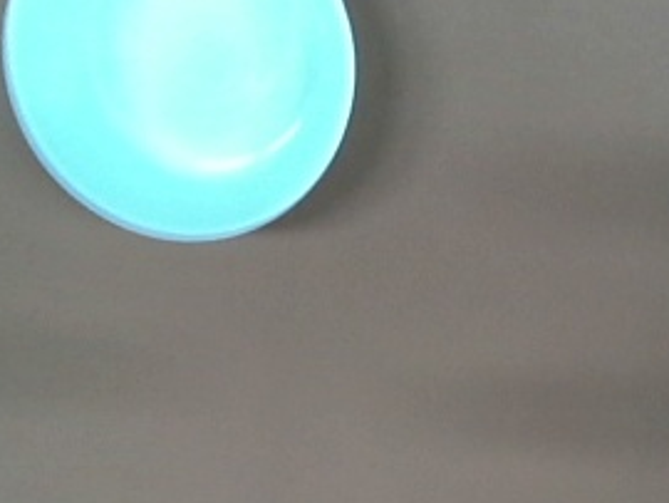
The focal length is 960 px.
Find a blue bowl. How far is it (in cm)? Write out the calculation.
Position in the image: (179, 33)
Edge pixels: (3, 56), (353, 56)
Apparent size = 353 - 3 = 350 px
Physical size ~ 12.0 cm
Depth = focal length * physical size / apparent size = 960 * 12.0 / 350 = 32.9 cm
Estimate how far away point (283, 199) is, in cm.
35.4
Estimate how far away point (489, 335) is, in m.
0.406
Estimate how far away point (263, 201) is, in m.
0.362
